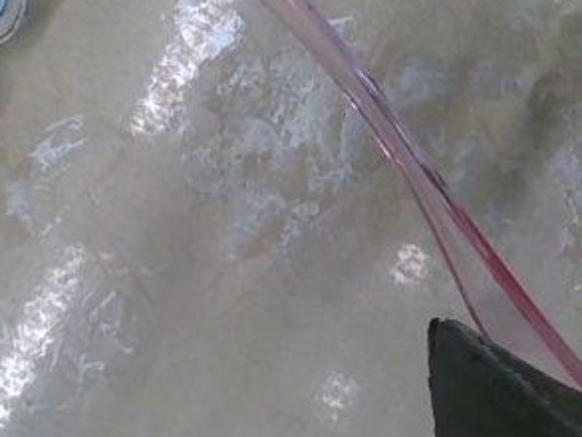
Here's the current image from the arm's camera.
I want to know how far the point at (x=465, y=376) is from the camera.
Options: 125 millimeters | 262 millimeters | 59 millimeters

125 millimeters

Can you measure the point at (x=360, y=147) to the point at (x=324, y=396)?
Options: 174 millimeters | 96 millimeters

96 millimeters

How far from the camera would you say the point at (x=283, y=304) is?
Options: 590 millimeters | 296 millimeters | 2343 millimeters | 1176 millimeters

296 millimeters

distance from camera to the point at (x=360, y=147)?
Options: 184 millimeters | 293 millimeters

293 millimeters

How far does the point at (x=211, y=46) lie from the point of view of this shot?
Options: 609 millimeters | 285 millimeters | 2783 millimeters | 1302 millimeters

285 millimeters

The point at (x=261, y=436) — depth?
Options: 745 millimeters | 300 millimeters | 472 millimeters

300 millimeters

